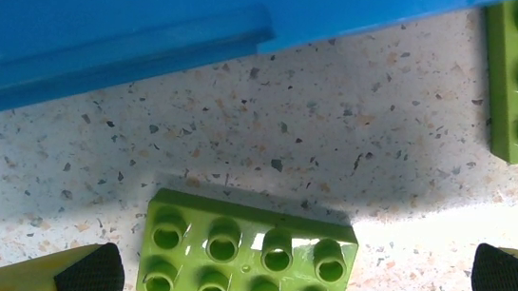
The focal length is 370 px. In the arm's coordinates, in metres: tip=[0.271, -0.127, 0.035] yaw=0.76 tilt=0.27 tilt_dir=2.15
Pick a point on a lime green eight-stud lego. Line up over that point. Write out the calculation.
Lime green eight-stud lego: at (247, 268)
Going straight down, the gripper lands at: (294, 230)
Error right in the image ~ -0.014 m
Error up in the image ~ -0.013 m
Image right, in the arm's axes = (cos(yaw), sin(yaw)) = (cos(0.76), sin(0.76)) = (0.725, 0.689)
Image up, in the arm's axes = (-sin(yaw), cos(yaw)) = (-0.689, 0.725)
Move = error right * image right + error up * image up = -0.014 * (0.725, 0.689) + (-0.013) * (-0.689, 0.725) = (-0.001, -0.019) m
Goal = tip + move = (0.271, -0.127) + (-0.001, -0.019) = (0.270, -0.146) m
Distance to move = sqrt((-0.001)**2 + (-0.019)**2) = 0.019 m
Lined up already (within 0.02 m)? 0.019 < 0.02, so yes
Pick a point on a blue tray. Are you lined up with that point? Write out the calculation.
Blue tray: at (274, 7)
Going straight down, the gripper lands at: (294, 230)
Error right in the image ~ -0.004 m
Error up in the image ~ 0.058 m
Image right, in the arm's axes = (cos(yaw), sin(yaw)) = (cos(0.76), sin(0.76)) = (0.725, 0.689)
Image up, in the arm's axes = (-sin(yaw), cos(yaw)) = (-0.689, 0.725)
Move = error right * image right + error up * image up = -0.004 * (0.725, 0.689) + 0.058 * (-0.689, 0.725) = (-0.043, 0.039) m
Goal = tip + move = (0.271, -0.127) + (-0.043, 0.039) = (0.228, -0.088) m
Distance to move = sqrt((-0.043)**2 + 0.039**2) = 0.058 m
Lined up (within 0.02 m)? 0.058 >= 0.02, so no
